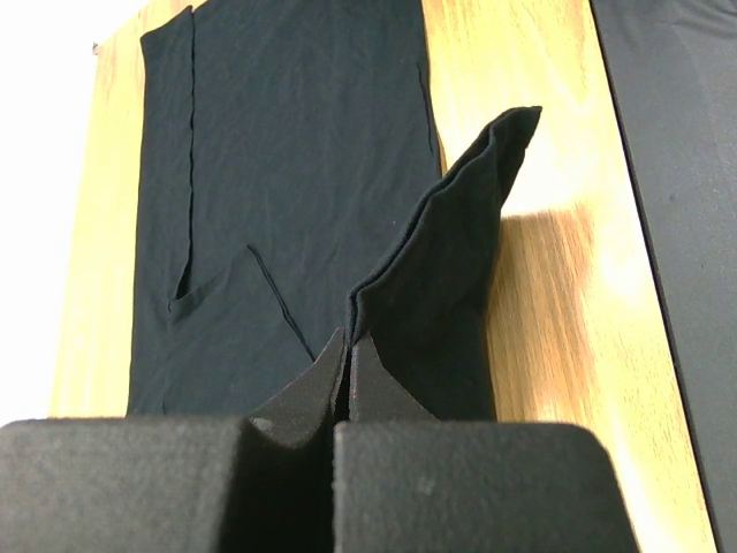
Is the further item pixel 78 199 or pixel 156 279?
pixel 78 199

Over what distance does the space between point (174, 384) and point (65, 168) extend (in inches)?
19.48

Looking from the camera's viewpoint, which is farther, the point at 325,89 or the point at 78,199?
the point at 78,199

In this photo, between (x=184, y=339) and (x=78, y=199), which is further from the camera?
(x=78, y=199)

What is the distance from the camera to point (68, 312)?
24.25 inches

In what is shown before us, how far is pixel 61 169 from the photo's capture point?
711 millimetres

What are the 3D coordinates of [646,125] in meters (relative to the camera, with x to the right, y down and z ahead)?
(0.160, -0.092, 0.259)

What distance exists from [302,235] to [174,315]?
0.172 m

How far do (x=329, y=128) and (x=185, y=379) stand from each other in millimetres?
273

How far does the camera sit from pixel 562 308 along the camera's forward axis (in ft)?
0.869

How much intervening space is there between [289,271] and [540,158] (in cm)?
21.6

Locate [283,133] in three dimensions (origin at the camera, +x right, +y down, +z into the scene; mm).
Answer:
(-84, -143, 429)

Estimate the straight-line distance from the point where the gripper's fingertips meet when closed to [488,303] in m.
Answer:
0.157

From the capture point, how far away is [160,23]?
2.099 ft

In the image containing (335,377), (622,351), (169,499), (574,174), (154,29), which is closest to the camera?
(169,499)

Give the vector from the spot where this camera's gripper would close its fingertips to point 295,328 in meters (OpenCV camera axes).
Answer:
(-0.057, 0.021, 0.222)

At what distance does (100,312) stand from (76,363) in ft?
0.249

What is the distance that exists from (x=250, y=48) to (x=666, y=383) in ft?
1.627

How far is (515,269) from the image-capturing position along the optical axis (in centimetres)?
28.4

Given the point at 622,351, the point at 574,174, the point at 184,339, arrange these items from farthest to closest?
the point at 184,339 → the point at 574,174 → the point at 622,351

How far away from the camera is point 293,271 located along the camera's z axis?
0.385m

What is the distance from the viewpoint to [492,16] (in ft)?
1.086

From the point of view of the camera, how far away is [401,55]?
0.369 metres

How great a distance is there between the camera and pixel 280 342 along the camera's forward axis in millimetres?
376

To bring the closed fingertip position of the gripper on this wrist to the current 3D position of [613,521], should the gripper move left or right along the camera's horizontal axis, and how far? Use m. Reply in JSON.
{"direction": "right", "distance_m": 0.022}

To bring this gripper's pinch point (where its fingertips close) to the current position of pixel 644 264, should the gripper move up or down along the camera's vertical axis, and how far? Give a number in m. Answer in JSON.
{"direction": "up", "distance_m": 0.027}

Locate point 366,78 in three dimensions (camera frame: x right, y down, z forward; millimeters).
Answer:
(-4, -175, 384)
